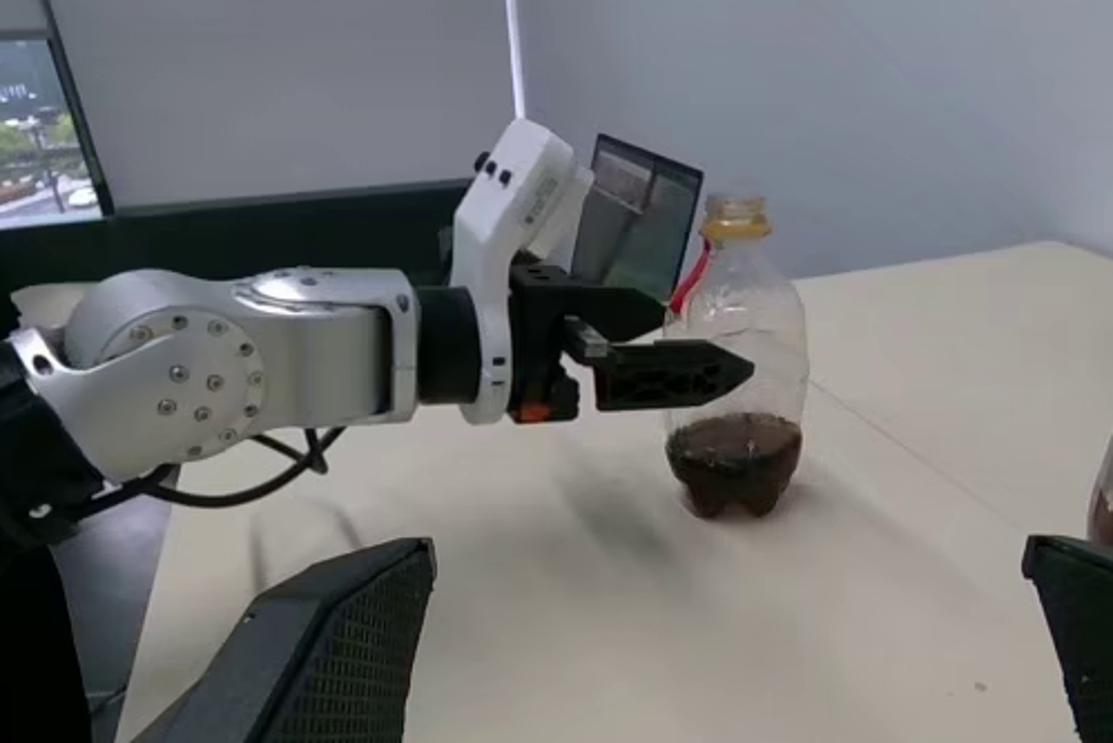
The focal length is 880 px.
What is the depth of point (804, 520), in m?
0.43
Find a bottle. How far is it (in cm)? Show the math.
Location: (734, 447)
Endpoints: (734, 197), (739, 504)
Size in the image = sqrt((739 - 734)^2 + (504 - 197)^2) = 307 px
Real size: about 14.5 cm
Depth = focal length * real size / size in the image = 880 * 14.5 / 307 = 41.6 cm
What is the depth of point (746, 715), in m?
0.32
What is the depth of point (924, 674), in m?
0.34
